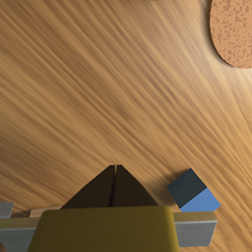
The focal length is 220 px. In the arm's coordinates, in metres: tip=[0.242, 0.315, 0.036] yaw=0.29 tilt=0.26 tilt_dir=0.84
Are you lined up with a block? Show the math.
Block: pixel (192, 193)
Going straight down, the gripper lands at: (107, 138)
Error right in the image ≈ 0.070 m
Error up in the image ≈ -0.052 m
Image right, in the arm's axes = (cos(yaw), sin(yaw)) = (cos(0.29), sin(0.29)) = (0.958, 0.286)
Image up, in the arm's axes = (-sin(yaw), cos(yaw)) = (-0.286, 0.958)
Move = error right × image right + error up × image up = 0.070 × (0.958, 0.286) + (-0.052) × (-0.286, 0.958) = (0.082, -0.030) m
Target = tip + move = (0.242, 0.315) + (0.082, -0.030) = (0.324, 0.285) m
Distance to move = √(0.082² + (-0.030)²) = 0.087 m
Lined up (within 0.02 m)? 0.087 ≥ 0.02, so no
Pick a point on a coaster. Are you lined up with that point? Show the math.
Coaster: pixel (251, 29)
Going straight down, the gripper lands at: (107, 138)
Error right in the image ≈ 0.119 m
Error up in the image ≈ 0.084 m
Image right, in the arm's axes = (cos(yaw), sin(yaw)) = (cos(0.29), sin(0.29)) = (0.958, 0.286)
Image up, in the arm's axes = (-sin(yaw), cos(yaw)) = (-0.286, 0.958)
Move = error right × image right + error up × image up = 0.119 × (0.958, 0.286) + 0.084 × (-0.286, 0.958) = (0.090, 0.115) m
Target = tip + move = (0.242, 0.315) + (0.090, 0.115) = (0.332, 0.430) m
Distance to move = √(0.090² + 0.115²) = 0.146 m
Lined up (within 0.02 m)? 0.146 ≥ 0.02, so no
